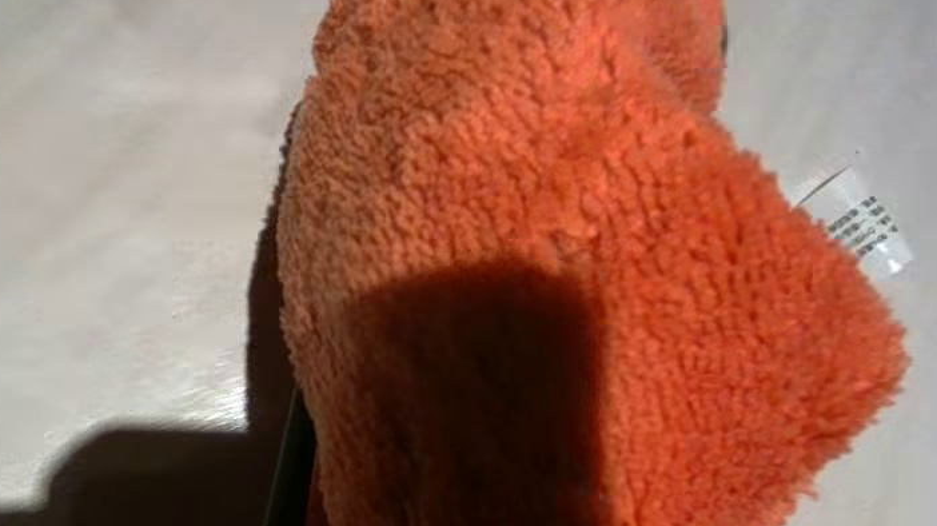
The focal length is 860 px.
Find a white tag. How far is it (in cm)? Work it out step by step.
Position in the image: (838, 202)
Endpoints: (820, 180), (905, 265)
Size in the image = sqrt((905 - 820)**2 + (265 - 180)**2) = 120 px
Actual size ~ 2.0 cm
Distance = focal length * actual size / size in the image = 860 * 2.0 / 120 = 14.3 cm
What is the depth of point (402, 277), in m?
0.068
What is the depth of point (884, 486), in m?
0.137
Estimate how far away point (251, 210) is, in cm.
13.2
